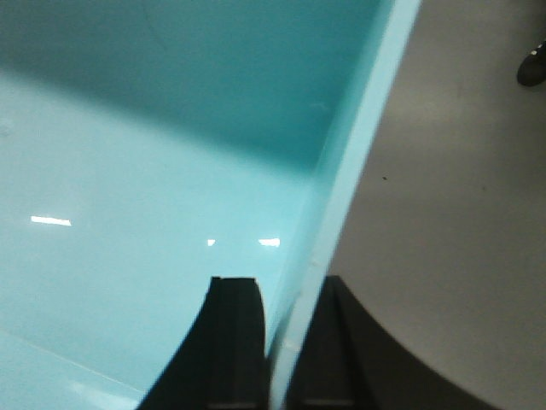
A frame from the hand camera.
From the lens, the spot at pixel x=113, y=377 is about 8 in away.
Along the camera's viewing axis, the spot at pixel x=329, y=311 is 4 in out.
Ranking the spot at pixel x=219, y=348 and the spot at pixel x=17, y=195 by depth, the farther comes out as the spot at pixel x=17, y=195.
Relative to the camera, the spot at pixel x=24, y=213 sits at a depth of 8 in.
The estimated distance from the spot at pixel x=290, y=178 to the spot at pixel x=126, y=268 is 4 in.
